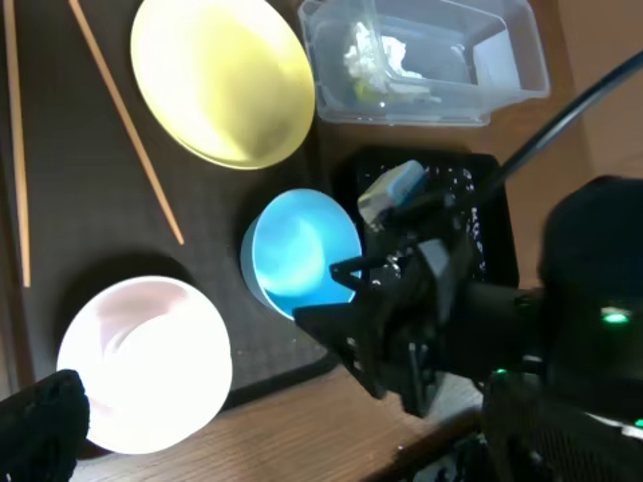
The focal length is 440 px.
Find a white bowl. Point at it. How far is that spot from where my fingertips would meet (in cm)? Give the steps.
Where the fingertips would meet: at (277, 396), depth ≈ 9.5 cm
White bowl: at (146, 347), depth ≈ 33.8 cm
Ahead = object depth − fingertip depth = 33.8 − 9.5 = 24.3 cm
Right of the fingertips ≈ -10.4 cm
Down from the fingertips ≈ 4.8 cm
Total distance = √(ahead² + right² + down²) = √(24.3² + (-10.4)² + 4.8²) = 26.9 cm
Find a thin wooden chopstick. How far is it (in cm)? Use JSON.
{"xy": [154, 181], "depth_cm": 36.5}
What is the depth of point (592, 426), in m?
0.067
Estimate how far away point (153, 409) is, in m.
0.337
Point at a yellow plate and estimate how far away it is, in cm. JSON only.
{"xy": [220, 62], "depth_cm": 41.3}
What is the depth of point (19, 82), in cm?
32.0
